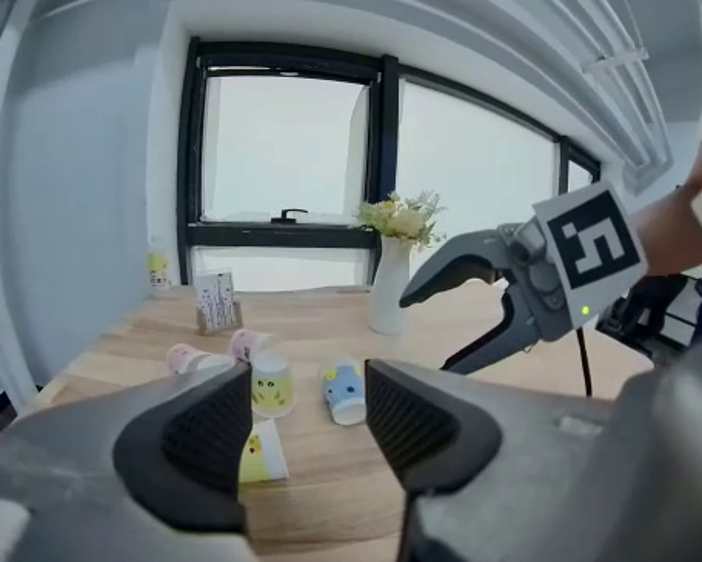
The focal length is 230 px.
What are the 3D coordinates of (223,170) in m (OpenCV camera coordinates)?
(-0.561, -0.493, 0.856)

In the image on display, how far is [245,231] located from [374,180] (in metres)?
0.64

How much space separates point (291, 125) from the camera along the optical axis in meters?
0.88

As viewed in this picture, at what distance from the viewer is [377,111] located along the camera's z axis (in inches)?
36.11

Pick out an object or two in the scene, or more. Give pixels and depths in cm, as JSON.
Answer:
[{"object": "yellow cup", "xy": [256, 450], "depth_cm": 20.4}]

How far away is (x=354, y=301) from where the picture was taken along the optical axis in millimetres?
752

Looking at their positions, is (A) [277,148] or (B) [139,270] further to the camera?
(A) [277,148]

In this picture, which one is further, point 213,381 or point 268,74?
point 268,74

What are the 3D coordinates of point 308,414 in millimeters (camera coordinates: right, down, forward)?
(-57, 204, 330)

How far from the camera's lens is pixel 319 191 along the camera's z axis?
1.03 metres

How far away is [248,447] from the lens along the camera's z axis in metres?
0.20

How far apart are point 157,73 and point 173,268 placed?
2.431 ft

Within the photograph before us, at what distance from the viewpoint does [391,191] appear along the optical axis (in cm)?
102.6

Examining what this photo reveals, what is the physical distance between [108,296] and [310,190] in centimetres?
95.7

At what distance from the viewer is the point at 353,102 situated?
913 millimetres

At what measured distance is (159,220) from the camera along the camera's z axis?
616mm

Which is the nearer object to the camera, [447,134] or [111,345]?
[111,345]

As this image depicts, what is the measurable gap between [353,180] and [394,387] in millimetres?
1100
